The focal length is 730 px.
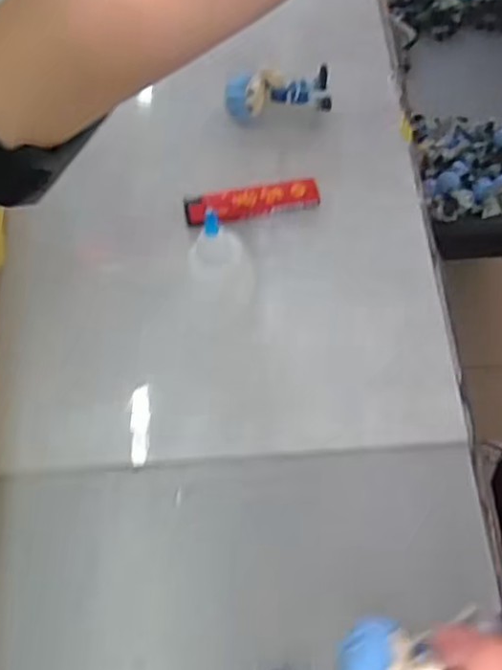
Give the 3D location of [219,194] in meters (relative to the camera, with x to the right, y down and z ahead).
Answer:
(-0.019, -0.083, 0.415)

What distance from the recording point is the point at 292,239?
416mm

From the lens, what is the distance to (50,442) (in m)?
0.379

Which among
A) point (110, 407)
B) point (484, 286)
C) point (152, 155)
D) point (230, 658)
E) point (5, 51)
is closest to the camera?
point (5, 51)

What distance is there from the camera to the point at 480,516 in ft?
1.214

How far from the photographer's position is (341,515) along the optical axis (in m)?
0.367

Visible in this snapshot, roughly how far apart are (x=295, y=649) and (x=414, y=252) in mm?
215

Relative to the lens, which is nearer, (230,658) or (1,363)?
(230,658)

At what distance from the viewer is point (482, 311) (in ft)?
3.825

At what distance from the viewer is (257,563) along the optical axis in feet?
1.185

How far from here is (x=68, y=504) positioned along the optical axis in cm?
36.8

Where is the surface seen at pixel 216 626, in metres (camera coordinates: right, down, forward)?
(-0.016, 0.132, 0.352)

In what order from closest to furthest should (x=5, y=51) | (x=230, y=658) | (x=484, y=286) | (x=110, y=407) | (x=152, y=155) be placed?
(x=5, y=51), (x=230, y=658), (x=110, y=407), (x=152, y=155), (x=484, y=286)

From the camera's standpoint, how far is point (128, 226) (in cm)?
41.6

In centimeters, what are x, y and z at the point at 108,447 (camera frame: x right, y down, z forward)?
(-7.3, 5.6, 37.8)

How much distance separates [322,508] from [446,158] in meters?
0.698

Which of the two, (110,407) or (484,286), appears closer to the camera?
(110,407)

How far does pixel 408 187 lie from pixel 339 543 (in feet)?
0.688

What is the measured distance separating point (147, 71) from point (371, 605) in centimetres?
25.8

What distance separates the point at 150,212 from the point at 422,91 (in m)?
0.882

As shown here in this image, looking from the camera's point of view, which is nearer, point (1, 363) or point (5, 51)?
point (5, 51)

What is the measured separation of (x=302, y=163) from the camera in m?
0.430

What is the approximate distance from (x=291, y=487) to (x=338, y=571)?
0.143ft
